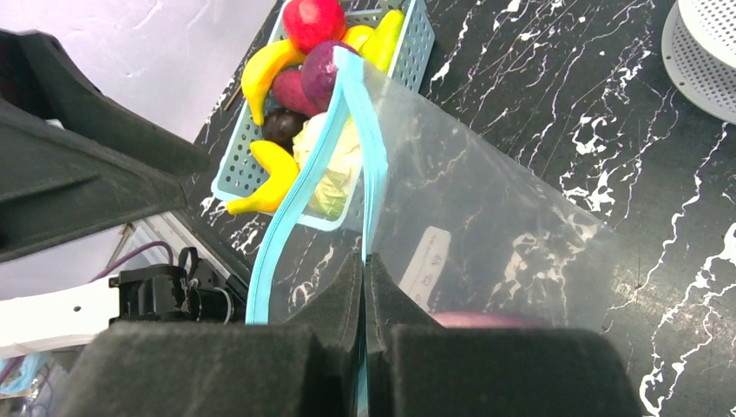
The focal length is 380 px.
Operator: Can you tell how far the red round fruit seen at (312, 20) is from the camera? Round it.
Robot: Around 17 in.
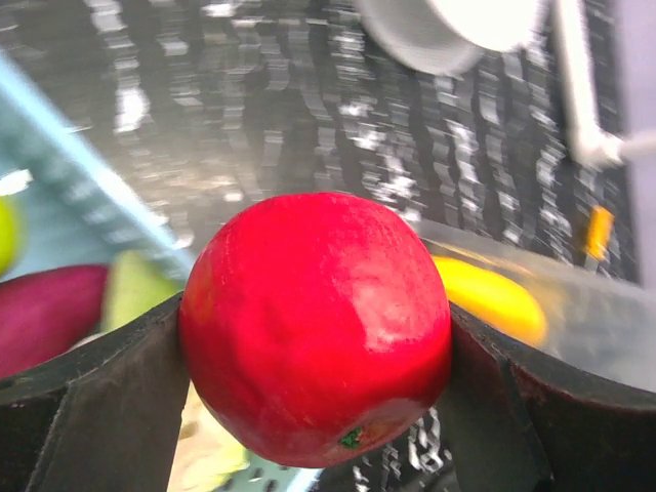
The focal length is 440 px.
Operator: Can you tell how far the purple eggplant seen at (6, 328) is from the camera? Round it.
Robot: Around 8 in.
